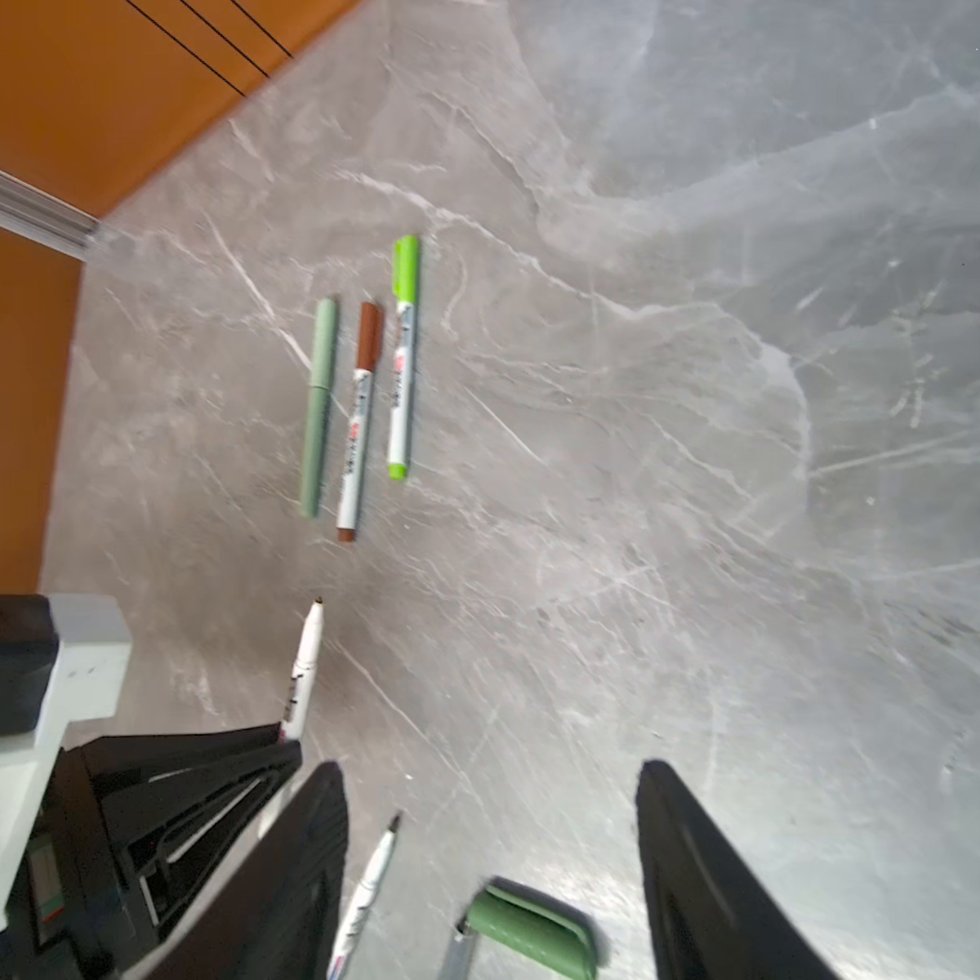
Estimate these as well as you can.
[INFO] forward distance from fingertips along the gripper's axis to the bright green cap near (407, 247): 0.296 m
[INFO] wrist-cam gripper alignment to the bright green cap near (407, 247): 0.054 m to the left, then 0.056 m up
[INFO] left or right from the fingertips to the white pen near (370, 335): left
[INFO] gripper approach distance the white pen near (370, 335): 0.282 m
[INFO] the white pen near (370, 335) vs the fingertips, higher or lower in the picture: higher
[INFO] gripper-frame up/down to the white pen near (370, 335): 0.009 m up
